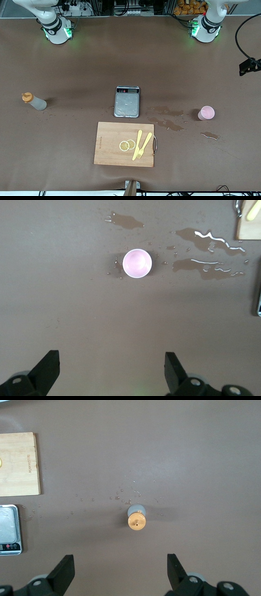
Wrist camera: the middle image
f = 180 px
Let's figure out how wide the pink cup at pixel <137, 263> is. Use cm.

roughly 8.0 centimeters

